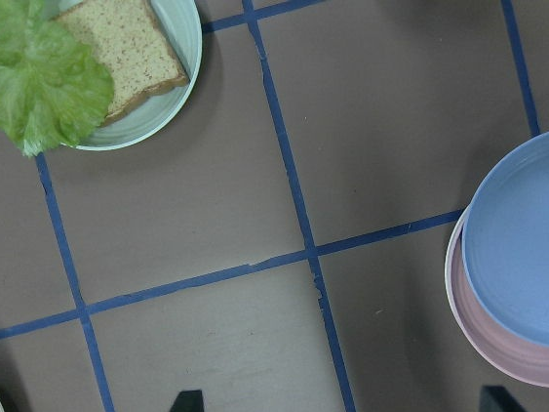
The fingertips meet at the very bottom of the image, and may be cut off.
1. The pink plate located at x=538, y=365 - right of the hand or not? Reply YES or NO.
YES.
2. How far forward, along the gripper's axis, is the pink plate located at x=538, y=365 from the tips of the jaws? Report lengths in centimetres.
26.9 cm.
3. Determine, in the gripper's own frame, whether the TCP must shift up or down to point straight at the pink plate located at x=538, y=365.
Down.
